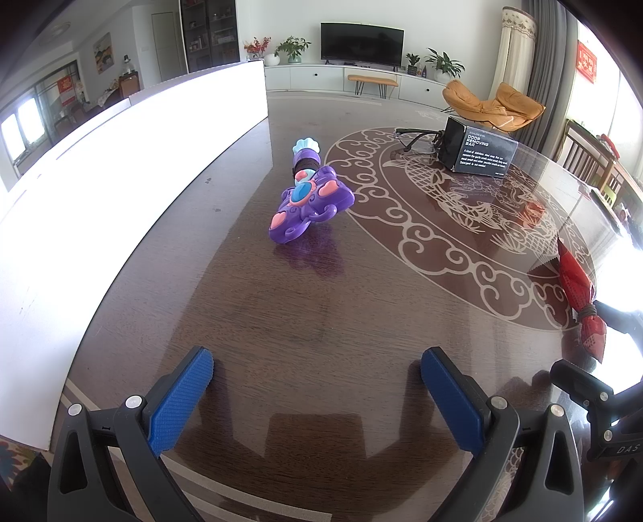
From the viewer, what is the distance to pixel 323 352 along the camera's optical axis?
124mm

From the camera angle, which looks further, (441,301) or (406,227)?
(406,227)

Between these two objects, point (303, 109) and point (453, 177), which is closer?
point (453, 177)

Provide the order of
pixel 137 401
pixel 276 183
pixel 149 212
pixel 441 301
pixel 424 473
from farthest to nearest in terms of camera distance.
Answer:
pixel 276 183 → pixel 149 212 → pixel 441 301 → pixel 424 473 → pixel 137 401

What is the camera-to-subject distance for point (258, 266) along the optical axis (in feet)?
0.516

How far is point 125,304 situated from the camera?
0.139 metres

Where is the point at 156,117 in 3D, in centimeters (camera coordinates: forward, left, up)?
(14.1, 12.9, 13.2)

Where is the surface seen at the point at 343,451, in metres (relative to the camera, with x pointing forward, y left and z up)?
(0.094, -0.013, -0.080)

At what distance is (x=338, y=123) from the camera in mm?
319

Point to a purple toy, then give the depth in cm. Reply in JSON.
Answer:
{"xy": [307, 199], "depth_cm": 15.0}

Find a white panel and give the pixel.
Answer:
(100, 173)

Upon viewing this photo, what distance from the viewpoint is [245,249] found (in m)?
0.166

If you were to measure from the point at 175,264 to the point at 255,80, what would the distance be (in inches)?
11.79

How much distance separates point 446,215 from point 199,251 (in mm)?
203

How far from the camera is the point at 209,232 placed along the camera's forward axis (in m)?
0.178

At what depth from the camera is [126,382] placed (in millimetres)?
108

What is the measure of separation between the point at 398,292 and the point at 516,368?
9.6 centimetres

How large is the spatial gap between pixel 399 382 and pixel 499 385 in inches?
2.61

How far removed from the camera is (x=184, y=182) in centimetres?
21.1
